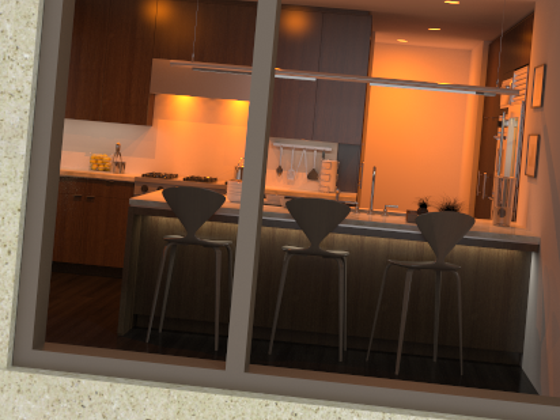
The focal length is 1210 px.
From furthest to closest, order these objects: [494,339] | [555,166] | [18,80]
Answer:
1. [494,339]
2. [555,166]
3. [18,80]

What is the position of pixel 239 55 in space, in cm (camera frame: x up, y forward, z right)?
(141, 1090, -37)

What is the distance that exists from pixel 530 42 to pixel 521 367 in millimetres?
2674

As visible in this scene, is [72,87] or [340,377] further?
[72,87]

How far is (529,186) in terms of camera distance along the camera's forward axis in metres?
8.56

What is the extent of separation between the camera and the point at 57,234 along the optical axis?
10787 mm

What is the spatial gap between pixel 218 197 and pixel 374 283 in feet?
4.22

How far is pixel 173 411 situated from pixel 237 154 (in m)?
7.30

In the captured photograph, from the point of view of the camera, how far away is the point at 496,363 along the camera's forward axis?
27.3 ft

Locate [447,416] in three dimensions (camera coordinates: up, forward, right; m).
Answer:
(-0.68, 4.03, 0.55)

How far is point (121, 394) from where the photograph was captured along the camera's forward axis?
408 cm

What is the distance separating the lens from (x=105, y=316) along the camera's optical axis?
882cm

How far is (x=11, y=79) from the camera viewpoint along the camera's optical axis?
13.4 feet

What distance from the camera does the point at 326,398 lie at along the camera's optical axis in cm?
410

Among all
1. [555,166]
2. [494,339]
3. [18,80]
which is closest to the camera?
[18,80]

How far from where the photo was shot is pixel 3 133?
4104 millimetres

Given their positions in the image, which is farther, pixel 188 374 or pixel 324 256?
pixel 324 256

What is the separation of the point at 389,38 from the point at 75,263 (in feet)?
16.3

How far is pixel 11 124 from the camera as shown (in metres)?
4.10

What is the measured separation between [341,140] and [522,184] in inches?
92.5

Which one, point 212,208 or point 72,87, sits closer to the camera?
point 212,208

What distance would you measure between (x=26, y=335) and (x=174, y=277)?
417cm

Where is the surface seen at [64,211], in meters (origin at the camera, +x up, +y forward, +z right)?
(-0.01, 10.77, -1.92)
